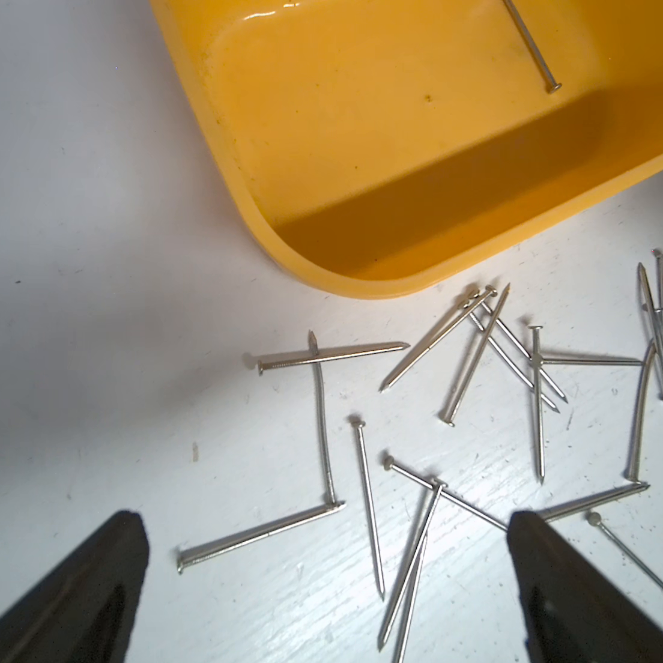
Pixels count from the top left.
**Question:** Say the depth of the nail at (475, 358). Give it in centimetres.
**Answer:** From the lens, the nail at (475, 358) is about 20.1 cm away.

**Question:** How far is the nail at (475, 358) displaced sideways from the gripper fingers (centimetres)?
**Answer:** Measured left/right from the fingertips, the nail at (475, 358) sits 7.2 cm to the right.

